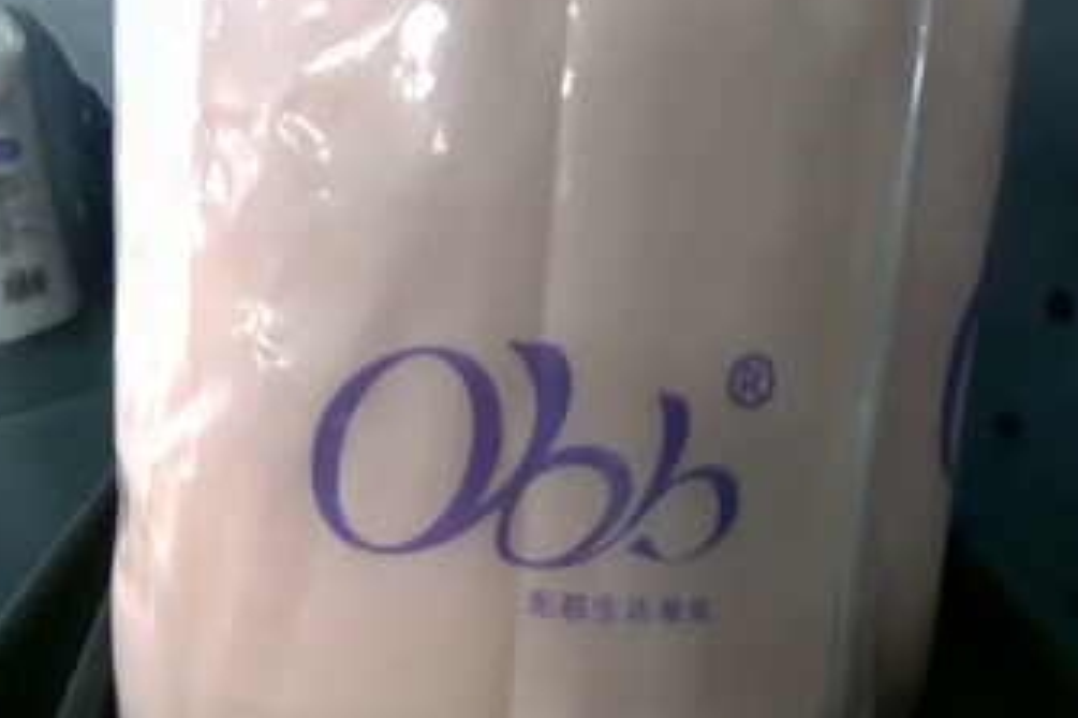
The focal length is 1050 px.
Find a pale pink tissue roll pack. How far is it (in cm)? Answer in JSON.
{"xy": [558, 169], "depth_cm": 6.5}
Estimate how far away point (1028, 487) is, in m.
0.220
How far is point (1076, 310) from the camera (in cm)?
19.9
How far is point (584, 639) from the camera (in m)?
0.072
